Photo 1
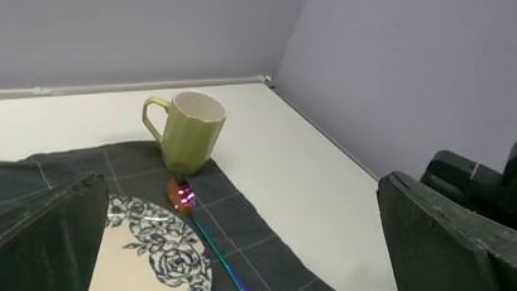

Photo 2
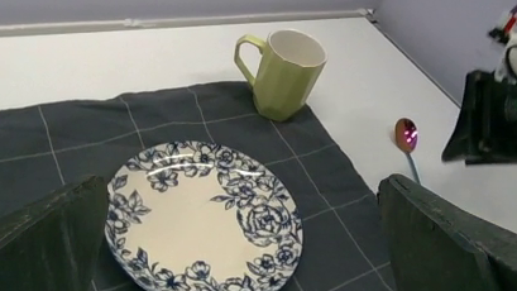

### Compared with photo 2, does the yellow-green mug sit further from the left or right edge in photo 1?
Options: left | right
right

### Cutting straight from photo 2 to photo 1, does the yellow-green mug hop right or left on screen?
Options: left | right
left

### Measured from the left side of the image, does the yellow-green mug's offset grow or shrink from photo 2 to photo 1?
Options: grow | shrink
shrink

